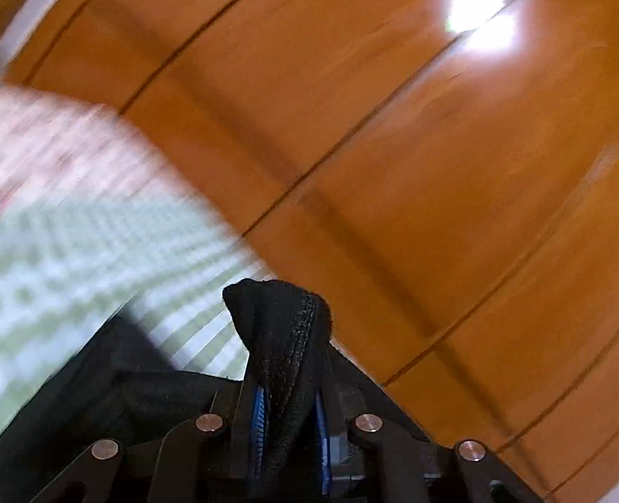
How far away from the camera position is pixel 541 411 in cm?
63.8

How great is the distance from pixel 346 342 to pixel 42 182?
21.96 inches

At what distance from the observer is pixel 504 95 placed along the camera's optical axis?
513 millimetres

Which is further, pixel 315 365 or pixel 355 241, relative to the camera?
pixel 355 241

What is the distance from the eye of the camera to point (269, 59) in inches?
21.20

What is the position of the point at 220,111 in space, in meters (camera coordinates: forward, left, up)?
(0.564, 0.157, 0.254)

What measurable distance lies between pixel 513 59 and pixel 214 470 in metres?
0.735

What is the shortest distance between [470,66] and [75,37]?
2.831ft

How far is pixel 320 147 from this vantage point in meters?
0.565

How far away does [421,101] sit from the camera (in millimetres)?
532

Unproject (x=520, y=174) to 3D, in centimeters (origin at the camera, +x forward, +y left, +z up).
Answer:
(54.0, -39.7, 14.4)

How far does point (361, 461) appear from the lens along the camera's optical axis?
6.6cm

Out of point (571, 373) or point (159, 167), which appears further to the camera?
point (571, 373)

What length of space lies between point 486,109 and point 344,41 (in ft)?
0.925

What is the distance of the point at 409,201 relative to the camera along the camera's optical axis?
0.571 meters

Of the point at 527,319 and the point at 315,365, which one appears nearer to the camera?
the point at 315,365

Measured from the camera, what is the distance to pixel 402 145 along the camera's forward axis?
21.71 inches

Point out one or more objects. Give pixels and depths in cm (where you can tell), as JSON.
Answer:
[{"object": "wooden wardrobe", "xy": [407, 127], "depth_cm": 54.4}, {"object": "black pants", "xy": [85, 410]}]
